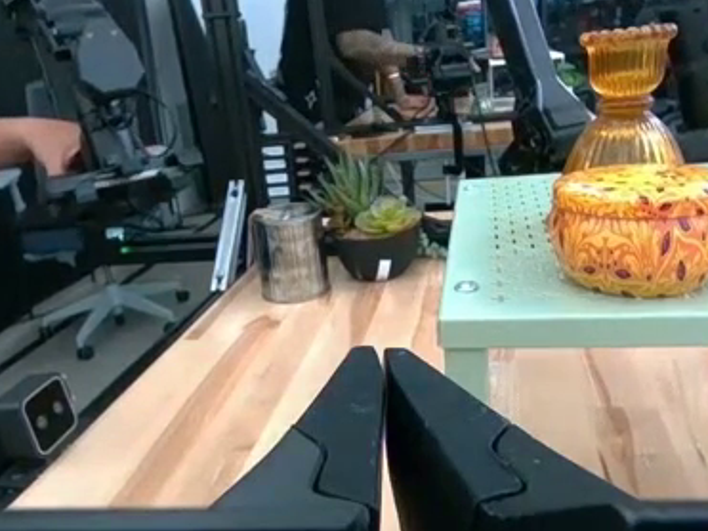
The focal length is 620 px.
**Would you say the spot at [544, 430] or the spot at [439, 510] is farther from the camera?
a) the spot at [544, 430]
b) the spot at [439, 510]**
a)

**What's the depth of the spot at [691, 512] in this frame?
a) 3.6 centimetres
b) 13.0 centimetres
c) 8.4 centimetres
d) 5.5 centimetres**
a)

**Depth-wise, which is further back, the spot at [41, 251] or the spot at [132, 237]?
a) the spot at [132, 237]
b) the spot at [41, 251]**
b)

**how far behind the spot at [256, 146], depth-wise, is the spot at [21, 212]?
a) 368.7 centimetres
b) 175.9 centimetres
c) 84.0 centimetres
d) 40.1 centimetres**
b)

